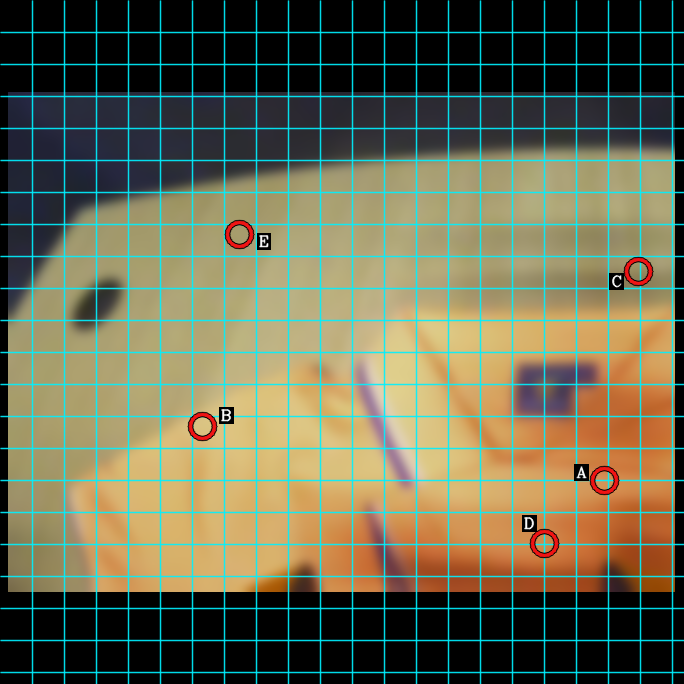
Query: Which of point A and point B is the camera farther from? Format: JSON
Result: {"result": "point B"}
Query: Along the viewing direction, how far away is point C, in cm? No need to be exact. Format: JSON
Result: {"result_cm": 28}
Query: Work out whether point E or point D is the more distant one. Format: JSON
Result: {"result": "point E"}
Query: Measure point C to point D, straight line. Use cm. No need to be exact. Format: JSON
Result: {"result_cm": 18}
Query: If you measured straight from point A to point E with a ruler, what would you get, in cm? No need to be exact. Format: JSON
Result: {"result_cm": 31}
